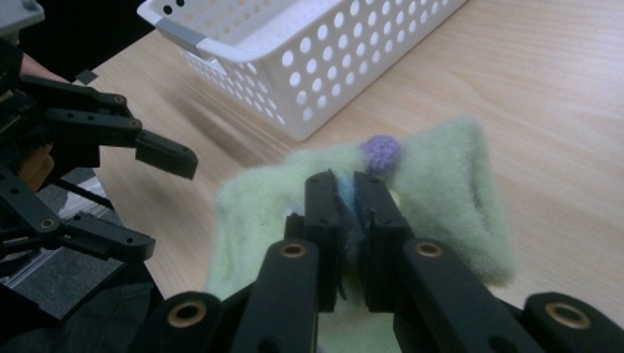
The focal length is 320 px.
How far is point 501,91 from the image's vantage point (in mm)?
223

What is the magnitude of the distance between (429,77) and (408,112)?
4.1 cm

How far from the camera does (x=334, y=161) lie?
0.163 metres

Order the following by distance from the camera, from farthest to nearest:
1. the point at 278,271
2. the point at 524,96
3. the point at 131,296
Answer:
the point at 131,296
the point at 524,96
the point at 278,271

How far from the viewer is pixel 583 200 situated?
0.536 feet

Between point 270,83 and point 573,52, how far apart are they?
0.707 ft

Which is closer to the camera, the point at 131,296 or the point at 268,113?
the point at 268,113

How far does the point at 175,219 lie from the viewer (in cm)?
23.7

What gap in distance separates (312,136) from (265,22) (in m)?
0.214

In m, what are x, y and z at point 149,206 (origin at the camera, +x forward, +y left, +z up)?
(0.253, 0.129, -0.024)

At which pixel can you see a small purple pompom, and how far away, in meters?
(380,153), 0.152 meters

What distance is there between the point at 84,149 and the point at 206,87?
0.156 meters

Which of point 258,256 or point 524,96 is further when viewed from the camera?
point 524,96

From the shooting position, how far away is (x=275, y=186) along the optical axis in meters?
0.169

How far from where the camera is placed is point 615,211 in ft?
0.513

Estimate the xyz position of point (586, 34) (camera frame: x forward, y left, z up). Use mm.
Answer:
(232, -201, 103)

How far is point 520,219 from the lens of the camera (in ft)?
0.548

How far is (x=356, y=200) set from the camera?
0.097 m

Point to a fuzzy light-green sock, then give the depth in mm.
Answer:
(442, 199), 119 mm
